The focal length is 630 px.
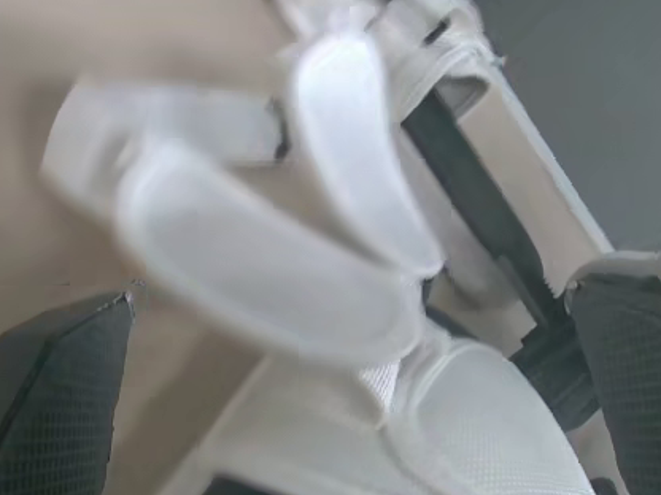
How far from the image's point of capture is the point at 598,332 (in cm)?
9.5

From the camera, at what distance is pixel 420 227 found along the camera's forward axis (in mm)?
183

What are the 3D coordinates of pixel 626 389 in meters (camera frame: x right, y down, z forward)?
(0.040, 0.019, 0.087)

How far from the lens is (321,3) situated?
31.7 cm

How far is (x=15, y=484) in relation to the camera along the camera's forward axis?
2.33 inches

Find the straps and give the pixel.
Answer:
(267, 238)

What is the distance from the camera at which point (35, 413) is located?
64mm

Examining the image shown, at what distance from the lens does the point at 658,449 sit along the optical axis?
0.258 feet

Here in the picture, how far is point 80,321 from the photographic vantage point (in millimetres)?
79

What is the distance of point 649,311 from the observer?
8.2cm
